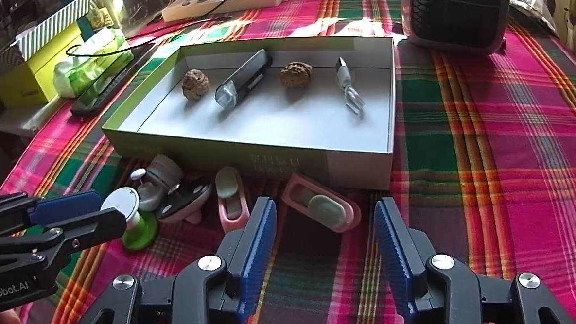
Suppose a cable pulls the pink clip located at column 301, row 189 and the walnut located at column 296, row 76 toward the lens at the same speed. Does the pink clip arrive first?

yes

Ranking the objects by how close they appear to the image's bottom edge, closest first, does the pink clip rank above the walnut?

yes

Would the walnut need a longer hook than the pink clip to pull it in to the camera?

yes

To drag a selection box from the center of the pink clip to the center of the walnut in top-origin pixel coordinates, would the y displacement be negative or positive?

negative

